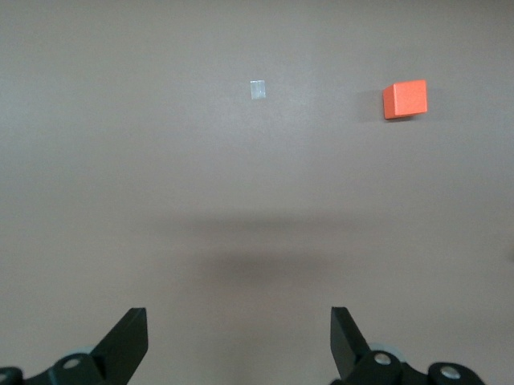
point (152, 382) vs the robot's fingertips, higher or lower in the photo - lower
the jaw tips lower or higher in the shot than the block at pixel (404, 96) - lower
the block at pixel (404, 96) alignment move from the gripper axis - 9.2 inches right and 7.4 inches up
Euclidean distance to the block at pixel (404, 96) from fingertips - 17.6 inches
